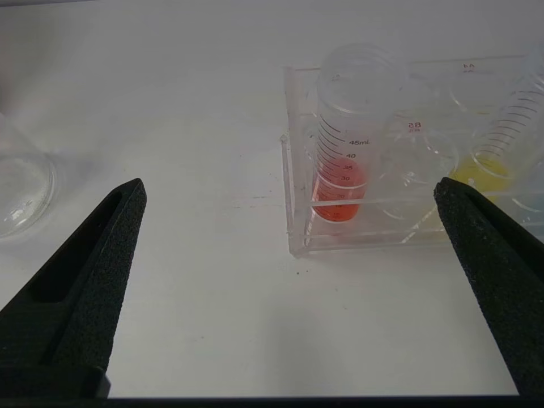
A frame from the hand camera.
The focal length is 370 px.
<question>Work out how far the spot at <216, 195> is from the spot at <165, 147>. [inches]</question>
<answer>Approx. 2 inches.</answer>
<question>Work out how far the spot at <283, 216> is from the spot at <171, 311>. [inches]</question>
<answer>Approx. 4 inches.</answer>
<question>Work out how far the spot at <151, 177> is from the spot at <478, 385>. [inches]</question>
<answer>Approx. 9 inches.</answer>
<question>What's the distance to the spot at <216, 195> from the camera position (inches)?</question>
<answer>Approx. 10 inches.</answer>
